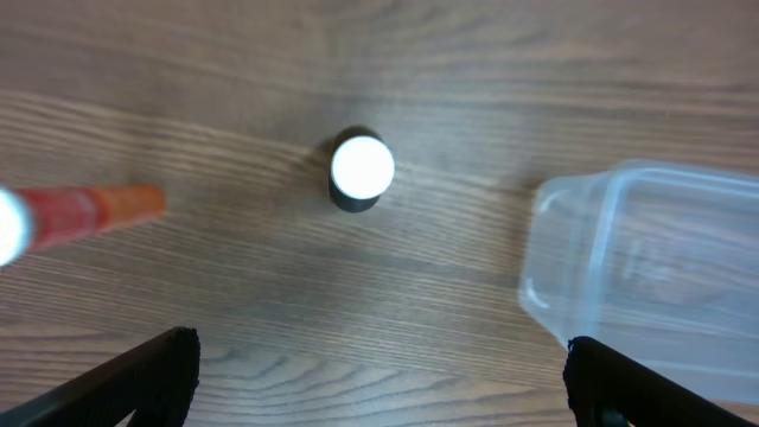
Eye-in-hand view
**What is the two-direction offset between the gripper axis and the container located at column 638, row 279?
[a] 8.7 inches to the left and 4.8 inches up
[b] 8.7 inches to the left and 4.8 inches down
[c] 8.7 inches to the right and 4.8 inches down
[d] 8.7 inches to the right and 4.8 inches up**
[c]

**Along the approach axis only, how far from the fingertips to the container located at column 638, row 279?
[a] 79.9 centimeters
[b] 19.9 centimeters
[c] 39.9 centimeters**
[b]

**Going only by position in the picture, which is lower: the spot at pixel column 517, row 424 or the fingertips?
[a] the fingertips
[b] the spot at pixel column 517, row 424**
[b]

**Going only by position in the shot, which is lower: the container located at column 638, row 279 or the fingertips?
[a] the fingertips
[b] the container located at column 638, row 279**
[a]

